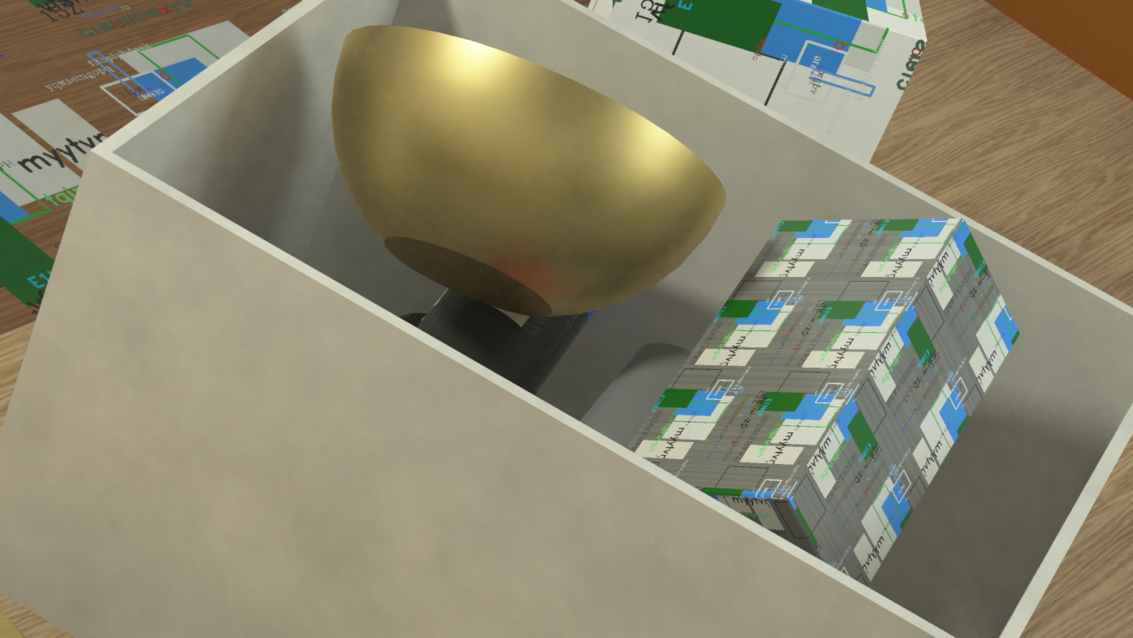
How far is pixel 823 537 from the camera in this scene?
124.6 centimetres

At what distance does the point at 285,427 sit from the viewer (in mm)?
1247

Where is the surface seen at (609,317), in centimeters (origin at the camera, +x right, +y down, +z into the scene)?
(2.1, -0.1, 152.0)

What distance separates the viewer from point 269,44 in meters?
1.345

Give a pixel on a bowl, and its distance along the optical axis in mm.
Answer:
(511, 175), 1289 mm

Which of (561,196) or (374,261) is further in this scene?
(374,261)

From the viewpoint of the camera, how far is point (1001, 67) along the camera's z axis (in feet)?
6.800

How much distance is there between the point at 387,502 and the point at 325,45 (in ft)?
0.874

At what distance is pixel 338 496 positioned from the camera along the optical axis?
1251 millimetres

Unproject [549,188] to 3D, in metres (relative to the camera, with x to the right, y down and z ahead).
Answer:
(-0.007, -0.053, 1.290)

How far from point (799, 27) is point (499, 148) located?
344 millimetres

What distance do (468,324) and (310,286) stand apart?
19.9 centimetres

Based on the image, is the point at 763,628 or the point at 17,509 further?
the point at 17,509

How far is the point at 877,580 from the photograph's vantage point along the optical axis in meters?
1.521

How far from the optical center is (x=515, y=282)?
1327 millimetres

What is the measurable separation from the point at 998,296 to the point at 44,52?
1.745 meters

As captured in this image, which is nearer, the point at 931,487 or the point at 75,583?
the point at 75,583

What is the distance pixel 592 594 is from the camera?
122.2cm
